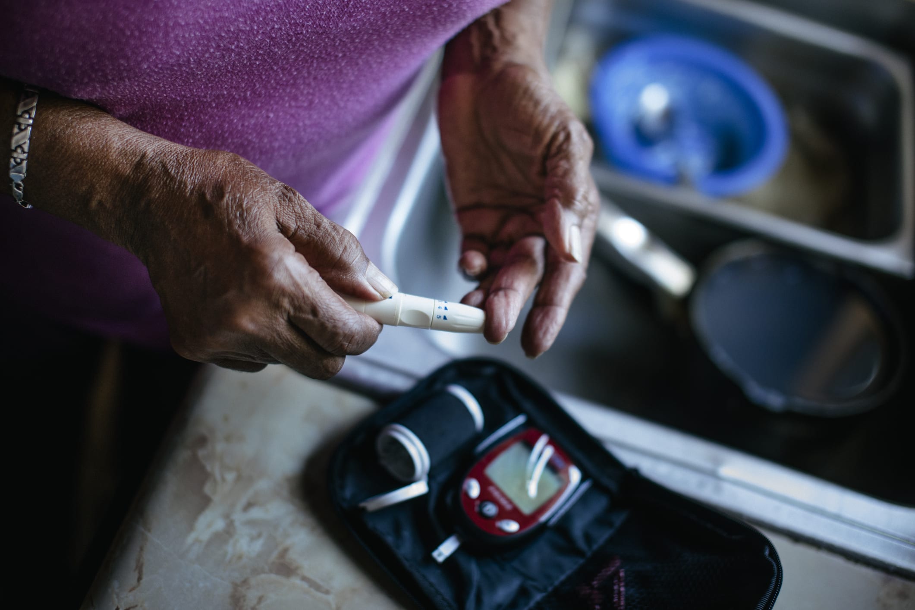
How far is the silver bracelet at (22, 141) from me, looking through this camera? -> 13.8 in
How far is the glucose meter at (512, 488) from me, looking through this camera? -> 16.9 in
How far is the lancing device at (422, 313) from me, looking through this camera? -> 15.6 in
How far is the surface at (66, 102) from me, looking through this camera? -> 13.9 in
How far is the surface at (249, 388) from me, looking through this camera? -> 18.1 in
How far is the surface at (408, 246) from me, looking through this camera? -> 23.2 in
